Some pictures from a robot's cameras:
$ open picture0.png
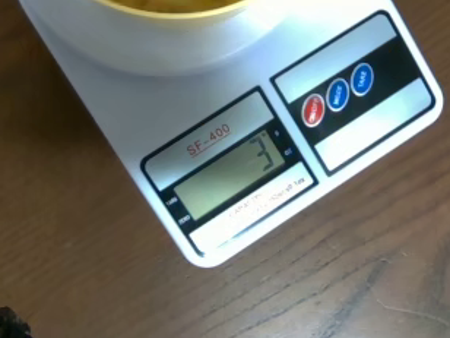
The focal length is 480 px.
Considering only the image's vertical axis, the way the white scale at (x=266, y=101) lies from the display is up.
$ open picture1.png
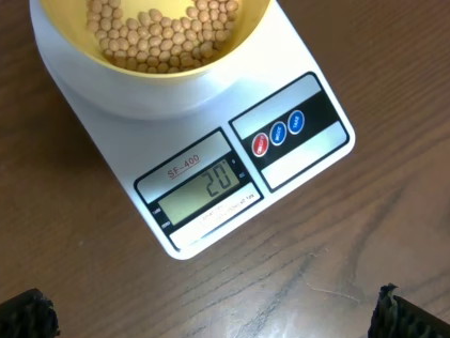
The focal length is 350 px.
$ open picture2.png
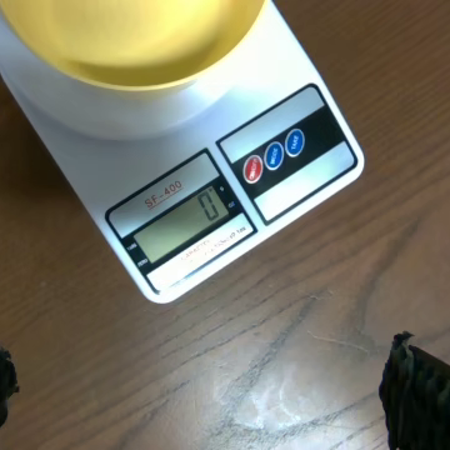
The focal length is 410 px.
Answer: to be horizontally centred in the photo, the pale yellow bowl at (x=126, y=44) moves right.
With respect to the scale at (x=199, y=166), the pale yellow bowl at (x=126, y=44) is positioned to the left in the frame.
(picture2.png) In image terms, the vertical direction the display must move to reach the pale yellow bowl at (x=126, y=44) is up.
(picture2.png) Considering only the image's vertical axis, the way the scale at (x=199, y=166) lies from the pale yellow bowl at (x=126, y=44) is down.
